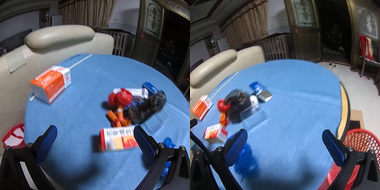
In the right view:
please estimate depth for the point at (288,155)
(1) 10.7 cm (2) 16.9 cm
Answer: 2
Depth reading at the point at (305,62)?
(1) 102.0 cm (2) 59.5 cm
Answer: 2
is the point at (335,73) further away than 300 cm from cam
(1) Yes (2) No
Answer: 2
Along the viewing direction, how far away is the point at (272,79)?
(1) 82.1 cm (2) 144.7 cm (3) 46.6 cm
Answer: 3
How much distance lies between the point at (321,38) and the point at (347,144), point to point?
(1) 240.9 cm (2) 480.0 cm (3) 120.9 cm
Answer: 1
What's the depth to the point at (347,144)?
(1) 112.0 cm (2) 51.3 cm (3) 23.5 cm (4) 10.8 cm
Answer: 3
Depth estimate for the point at (321,38), please.
(1) 301.4 cm (2) 184.9 cm
Answer: 2
